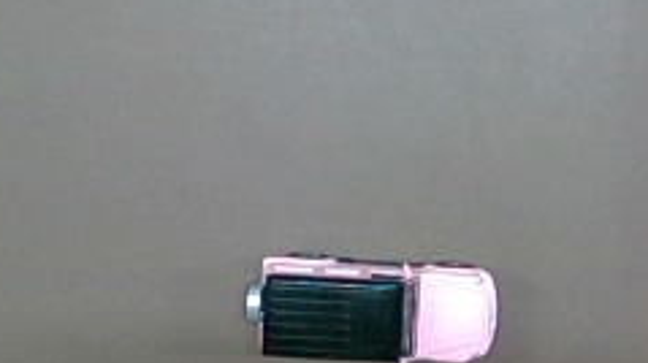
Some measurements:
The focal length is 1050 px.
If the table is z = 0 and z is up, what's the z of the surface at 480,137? roughly 0.0 inches
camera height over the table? roughly 22.8 inches
